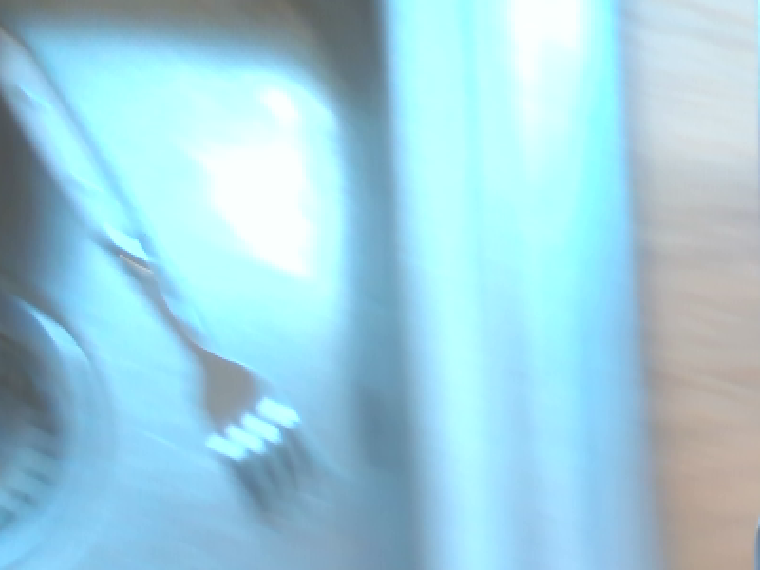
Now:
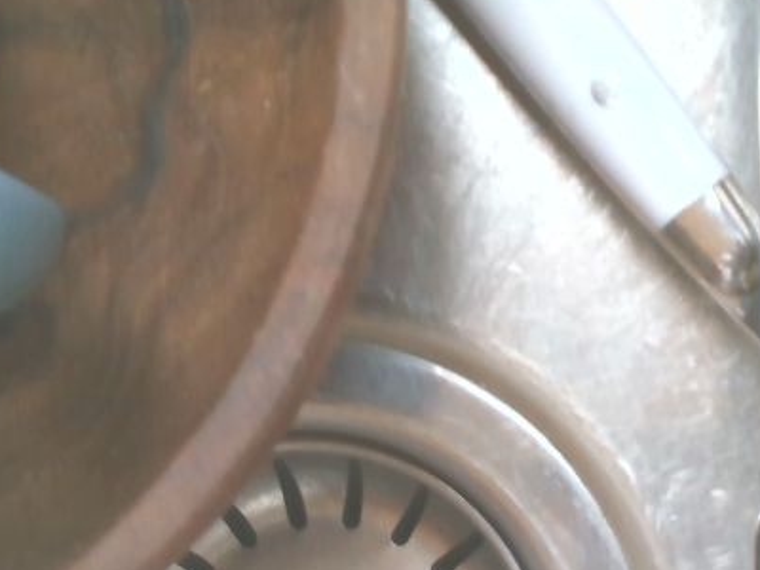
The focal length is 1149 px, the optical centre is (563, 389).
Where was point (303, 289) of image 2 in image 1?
out of view
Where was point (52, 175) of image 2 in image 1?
out of view
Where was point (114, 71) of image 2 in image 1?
out of view
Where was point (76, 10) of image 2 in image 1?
out of view
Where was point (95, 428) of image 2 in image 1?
out of view
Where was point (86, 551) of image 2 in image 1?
out of view
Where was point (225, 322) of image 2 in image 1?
out of view
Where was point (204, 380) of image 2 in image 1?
out of view
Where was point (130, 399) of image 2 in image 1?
out of view
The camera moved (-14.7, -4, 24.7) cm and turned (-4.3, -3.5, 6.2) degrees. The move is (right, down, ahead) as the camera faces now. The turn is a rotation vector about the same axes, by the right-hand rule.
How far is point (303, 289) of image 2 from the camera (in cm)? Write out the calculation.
Match in image 1: out of view, so can't triangulate
Depth ≈ 11.7 cm
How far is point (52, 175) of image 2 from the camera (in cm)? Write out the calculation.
Match in image 1: out of view, so can't triangulate
Depth ≈ 16.0 cm
